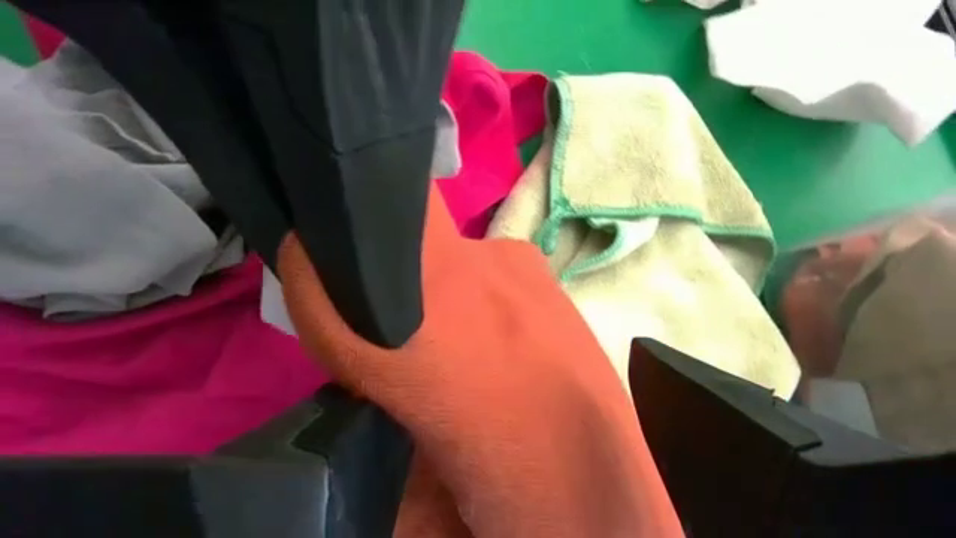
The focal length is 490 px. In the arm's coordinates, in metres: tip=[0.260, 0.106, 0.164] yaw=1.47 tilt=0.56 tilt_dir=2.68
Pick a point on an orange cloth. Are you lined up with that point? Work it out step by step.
Orange cloth: pixel (508, 372)
Where the gripper would land: (528, 353)
Error right in the picture ≈ -0.010 m
Error up in the picture ≈ -0.004 m
Picture right, in the arm's axes = (cos(yaw), sin(yaw)) = (cos(1.47), sin(1.47)) = (0.101, 0.995)
Picture up, in the arm's axes = (-sin(yaw), cos(yaw)) = (-0.995, 0.101)
Move = error right × picture right + error up × picture up = -0.010 × (0.101, 0.995) + (-0.004) × (-0.995, 0.101) = (0.003, -0.010) m
Goal = tip + move = (0.260, 0.106) + (0.003, -0.010) = (0.263, 0.096) m
Length of the move = √(0.003² + (-0.010)²) = 0.010 m
Lined up (within 0.02 m)? 0.010 < 0.02, so yes
